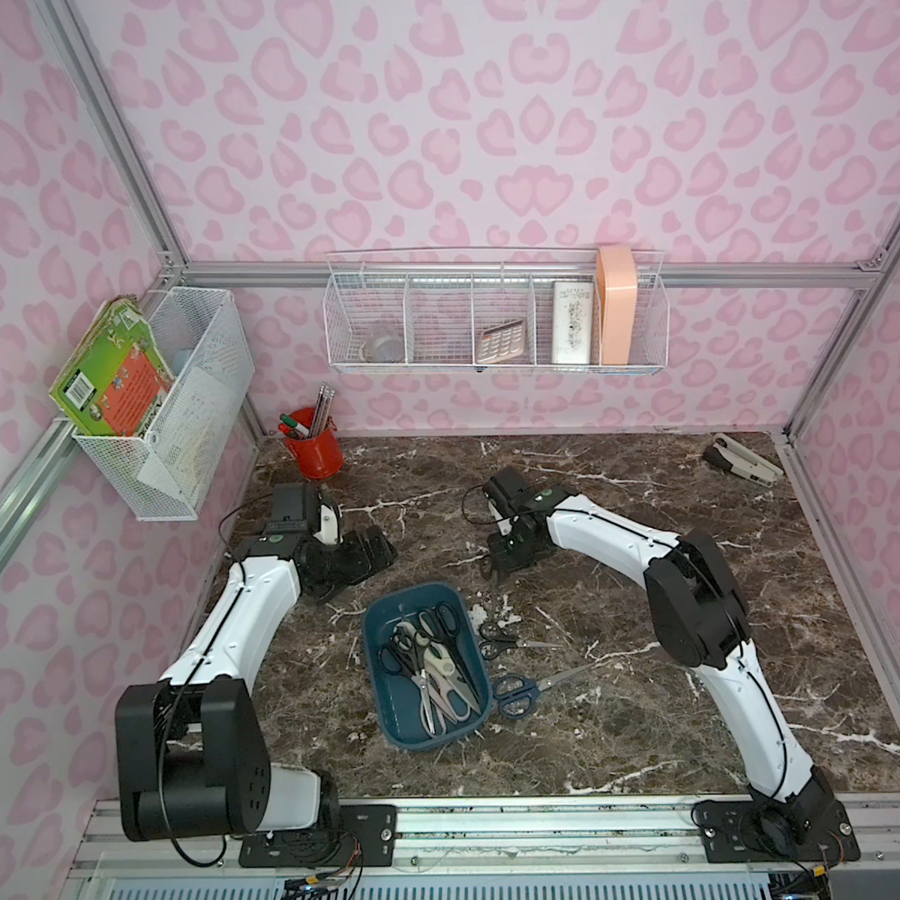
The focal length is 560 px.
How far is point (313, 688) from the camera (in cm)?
88.1
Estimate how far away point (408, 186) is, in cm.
88.8
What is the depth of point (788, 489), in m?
1.137
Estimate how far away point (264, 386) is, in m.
1.181
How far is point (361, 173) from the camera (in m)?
0.871
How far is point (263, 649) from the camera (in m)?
0.535
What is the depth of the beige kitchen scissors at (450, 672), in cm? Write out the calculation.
Real size ≈ 15.8 cm
Endpoints: (417, 632), (482, 711)
Apparent size = √((482 − 417)² + (711 − 632)²) = 102 px
Distance from the camera = focal length × real size / apparent size = 560 × 15.8 / 102 = 86.7 cm
